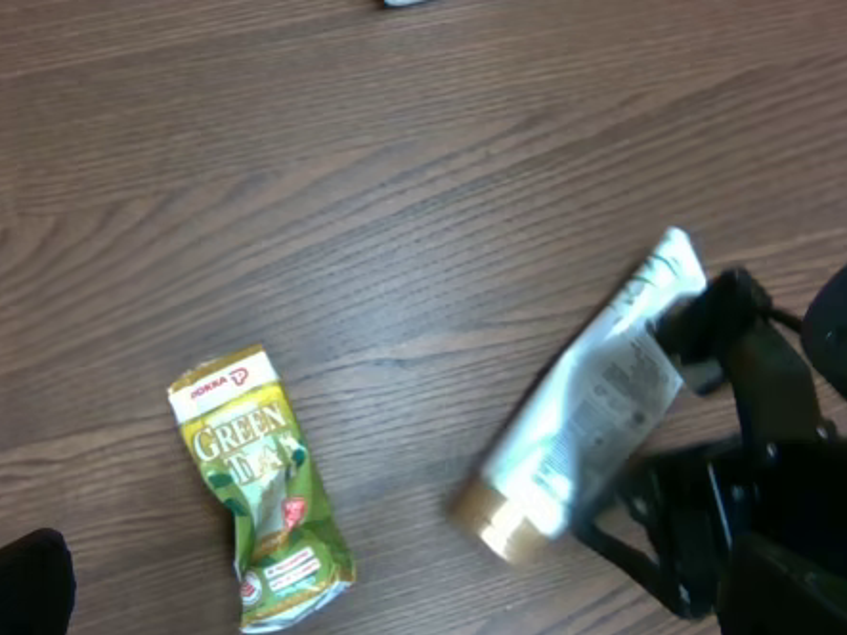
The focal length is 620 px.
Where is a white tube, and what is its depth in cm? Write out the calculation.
Position in the image: (599, 402)
Edges: (555, 363), (644, 437)
Size in pixels = √((644 - 555)² + (437 - 363)²) = 116 px
True size ≈ 6.6 cm
Depth = focal length · true size / size in pixels = 620 · 6.6 / 116 = 35.3 cm
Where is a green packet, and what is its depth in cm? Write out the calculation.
Position in the image: (238, 421)
Edges: (222, 358), (303, 616)
Size in pixels = √((303 - 222)² + (616 - 358)²) = 270 px
True size ≈ 12.7 cm
Depth = focal length · true size / size in pixels = 620 · 12.7 / 270 = 29.2 cm
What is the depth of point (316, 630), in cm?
33.5
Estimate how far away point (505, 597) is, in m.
0.35
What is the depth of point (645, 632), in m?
0.36
